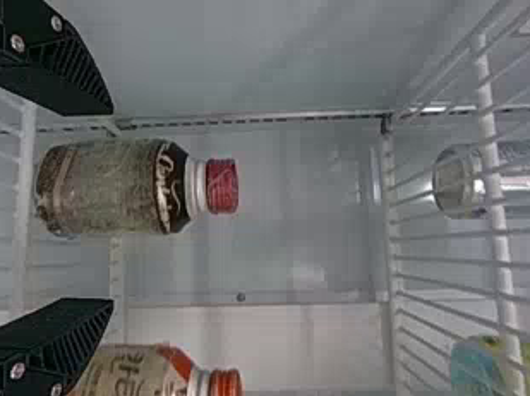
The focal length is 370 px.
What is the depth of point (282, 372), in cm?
36.7
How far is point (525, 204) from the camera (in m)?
0.243
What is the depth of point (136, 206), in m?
0.230
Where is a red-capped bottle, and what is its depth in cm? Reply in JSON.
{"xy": [119, 186], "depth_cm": 23.0}
